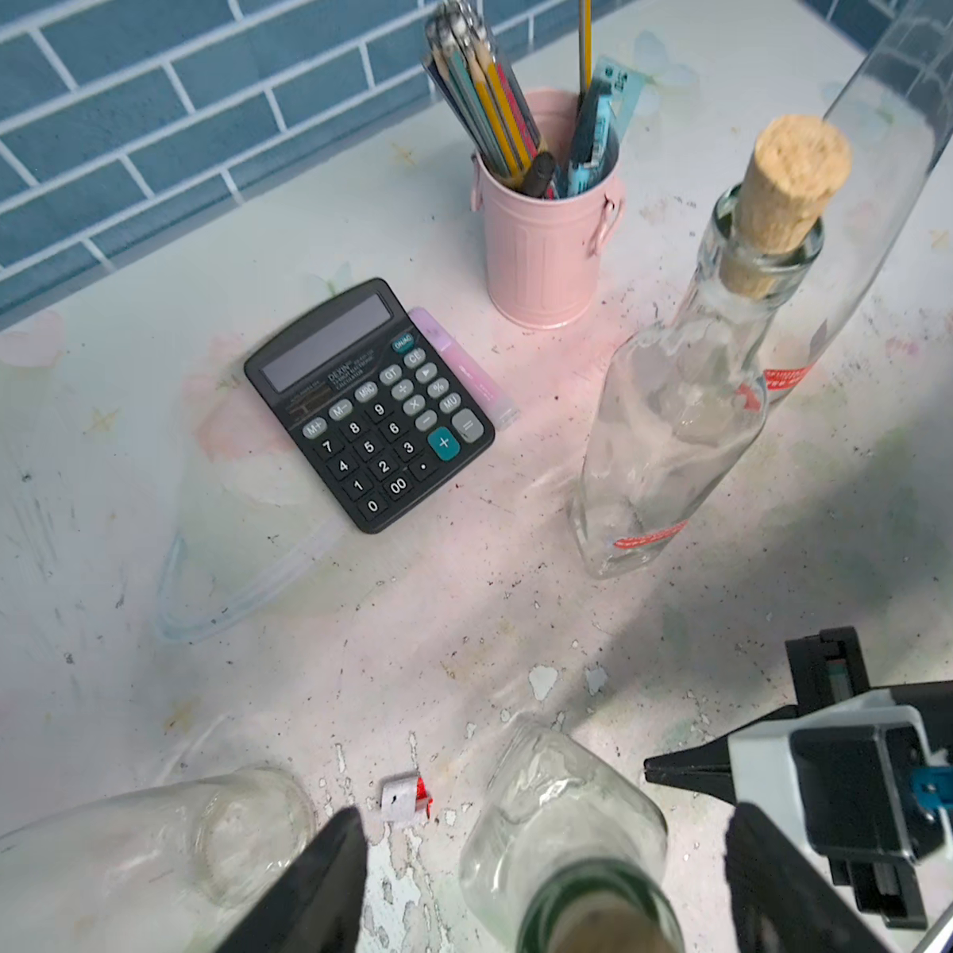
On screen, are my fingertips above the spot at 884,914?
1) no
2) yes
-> 2
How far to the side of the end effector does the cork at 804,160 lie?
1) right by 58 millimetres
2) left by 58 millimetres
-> 1
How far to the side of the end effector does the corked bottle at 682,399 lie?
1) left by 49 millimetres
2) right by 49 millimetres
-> 2
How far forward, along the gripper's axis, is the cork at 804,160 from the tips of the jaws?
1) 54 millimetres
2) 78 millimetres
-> 2
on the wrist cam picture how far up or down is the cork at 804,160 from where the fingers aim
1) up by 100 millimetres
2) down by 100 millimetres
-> 1
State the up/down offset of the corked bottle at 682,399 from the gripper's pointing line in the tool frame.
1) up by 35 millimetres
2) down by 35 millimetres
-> 1
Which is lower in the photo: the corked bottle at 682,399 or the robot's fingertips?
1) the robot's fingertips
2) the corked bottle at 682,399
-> 1
